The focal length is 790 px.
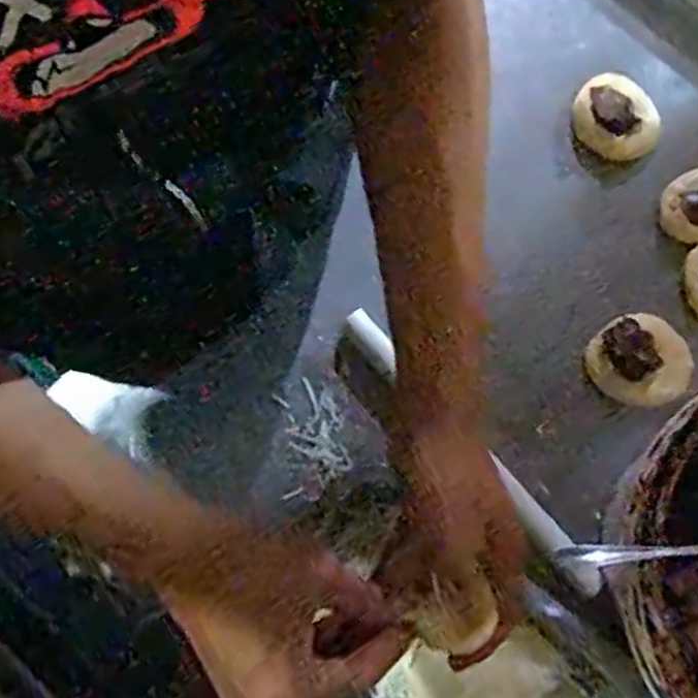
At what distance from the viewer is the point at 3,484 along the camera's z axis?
0.383 metres

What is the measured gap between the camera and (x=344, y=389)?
591mm

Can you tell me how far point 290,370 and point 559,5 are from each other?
0.387m

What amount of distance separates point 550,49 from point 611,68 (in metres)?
0.055

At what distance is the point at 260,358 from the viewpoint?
59.7 centimetres

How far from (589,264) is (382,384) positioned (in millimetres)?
184

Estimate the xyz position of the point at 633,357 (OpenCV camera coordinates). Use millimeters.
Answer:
(211, 6, 564)

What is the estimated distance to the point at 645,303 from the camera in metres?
0.577

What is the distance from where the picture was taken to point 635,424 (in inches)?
21.86

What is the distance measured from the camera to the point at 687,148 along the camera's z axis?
1.982ft

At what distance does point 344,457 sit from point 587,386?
0.607 feet

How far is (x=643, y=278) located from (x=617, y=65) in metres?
0.191

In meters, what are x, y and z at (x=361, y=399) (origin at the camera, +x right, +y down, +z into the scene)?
(0.012, 0.035, 0.588)

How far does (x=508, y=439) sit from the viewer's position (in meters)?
0.577

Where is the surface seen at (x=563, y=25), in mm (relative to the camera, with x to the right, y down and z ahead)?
(186, -280, 643)

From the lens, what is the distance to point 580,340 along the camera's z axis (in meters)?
0.580

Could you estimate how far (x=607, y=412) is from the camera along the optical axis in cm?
56.4
